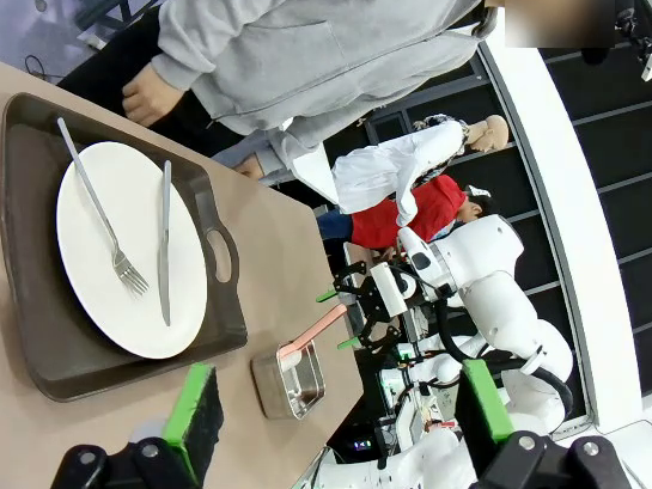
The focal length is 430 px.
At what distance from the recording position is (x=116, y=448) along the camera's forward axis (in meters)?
0.348

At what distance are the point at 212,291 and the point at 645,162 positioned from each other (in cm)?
487.0

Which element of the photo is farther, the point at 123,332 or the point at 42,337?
the point at 123,332

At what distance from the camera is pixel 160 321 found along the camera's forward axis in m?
0.471

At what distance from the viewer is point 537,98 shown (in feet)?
13.803

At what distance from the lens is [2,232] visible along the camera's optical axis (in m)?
0.299

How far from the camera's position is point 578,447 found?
0.086 meters

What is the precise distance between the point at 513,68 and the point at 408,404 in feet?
12.671

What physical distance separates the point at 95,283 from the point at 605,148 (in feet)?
16.058

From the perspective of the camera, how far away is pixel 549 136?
4.136m

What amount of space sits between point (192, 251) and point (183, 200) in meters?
0.093

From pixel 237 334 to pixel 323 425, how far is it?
1.238 feet

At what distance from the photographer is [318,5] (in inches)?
23.44

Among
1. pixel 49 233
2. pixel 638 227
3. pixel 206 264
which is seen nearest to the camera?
pixel 49 233

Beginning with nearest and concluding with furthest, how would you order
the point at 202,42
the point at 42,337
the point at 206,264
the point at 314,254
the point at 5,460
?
the point at 5,460 < the point at 42,337 < the point at 202,42 < the point at 206,264 < the point at 314,254

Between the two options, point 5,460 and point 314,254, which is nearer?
point 5,460

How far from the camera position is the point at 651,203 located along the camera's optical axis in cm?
370.1

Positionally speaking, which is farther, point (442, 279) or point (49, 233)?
point (442, 279)

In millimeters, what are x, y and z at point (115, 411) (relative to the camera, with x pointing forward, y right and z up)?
(372, -208, -163)

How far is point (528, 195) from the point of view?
4.436 metres

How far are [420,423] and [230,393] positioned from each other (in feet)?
7.514

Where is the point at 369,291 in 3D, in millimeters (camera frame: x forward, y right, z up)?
(679, 68, -73)

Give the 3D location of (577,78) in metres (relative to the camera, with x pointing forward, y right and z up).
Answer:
(4.060, 2.799, 1.876)
